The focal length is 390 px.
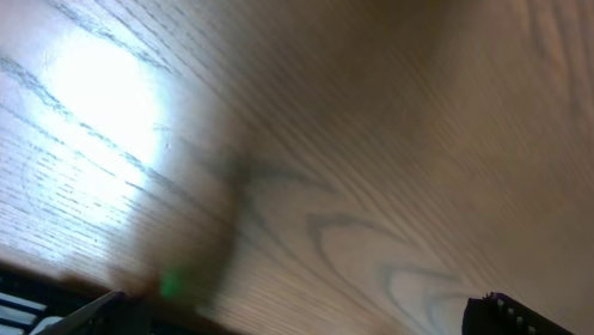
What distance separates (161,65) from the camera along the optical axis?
23.3 cm

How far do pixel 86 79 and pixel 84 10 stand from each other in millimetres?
39

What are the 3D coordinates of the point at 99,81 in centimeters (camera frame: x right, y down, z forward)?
(-11.6, -5.0, 23.1)

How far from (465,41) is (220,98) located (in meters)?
0.171

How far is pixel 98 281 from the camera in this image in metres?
0.319

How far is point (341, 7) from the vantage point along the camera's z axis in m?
0.235

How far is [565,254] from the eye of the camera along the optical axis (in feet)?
1.469

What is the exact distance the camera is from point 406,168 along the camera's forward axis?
0.318 metres

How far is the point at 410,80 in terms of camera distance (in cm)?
27.3

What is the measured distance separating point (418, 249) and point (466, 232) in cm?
5.2

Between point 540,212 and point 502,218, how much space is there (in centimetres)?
4.6

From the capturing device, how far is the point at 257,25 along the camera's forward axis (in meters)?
0.232

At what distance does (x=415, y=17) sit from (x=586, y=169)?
259 mm

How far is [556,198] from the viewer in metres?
0.384

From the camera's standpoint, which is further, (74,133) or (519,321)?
(74,133)

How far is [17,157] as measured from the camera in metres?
0.247

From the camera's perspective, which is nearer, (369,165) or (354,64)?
(354,64)

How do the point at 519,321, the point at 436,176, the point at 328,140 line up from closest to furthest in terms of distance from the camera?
1. the point at 519,321
2. the point at 328,140
3. the point at 436,176

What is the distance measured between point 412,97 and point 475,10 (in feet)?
0.224

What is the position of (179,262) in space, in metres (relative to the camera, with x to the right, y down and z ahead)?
(-0.098, 0.080, 0.326)

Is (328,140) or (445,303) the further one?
(445,303)

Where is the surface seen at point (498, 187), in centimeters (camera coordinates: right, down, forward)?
(18.9, 1.9, 35.6)

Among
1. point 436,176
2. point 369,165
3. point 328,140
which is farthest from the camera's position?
point 436,176
